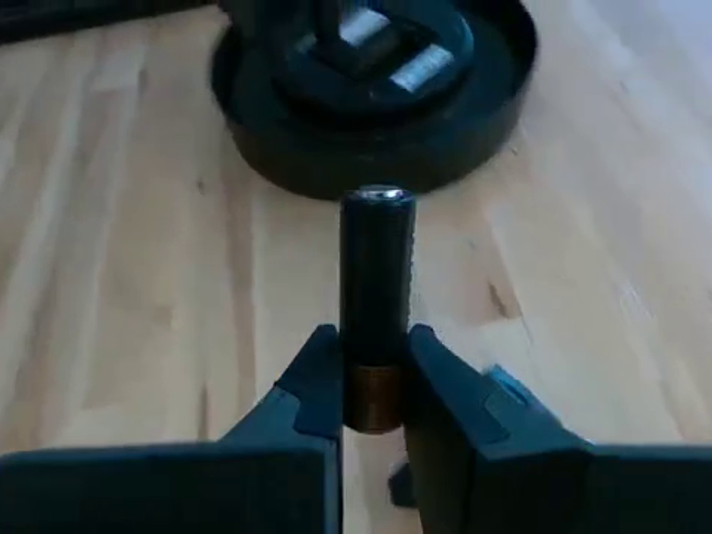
Tell me the distance from the viewpoint to the surface at <386, 128>. (in inches) Write numbers in words.
=> Eleven inches
Which one is more in the foreground, the surface at <12, 43> or the battery seen at <376, 304>?
=> The battery seen at <376, 304>
Which lies at a shorter distance from the camera: the surface at <162, 374> or the surface at <666, 27>?
=> The surface at <162, 374>
How far away does the surface at <711, 255> sit from the point where this was shot in inches? Write numbers in words.
=> Nine inches
Could you check if the surface at <554, 236> is closer to the camera than 20 inches?
=> Yes
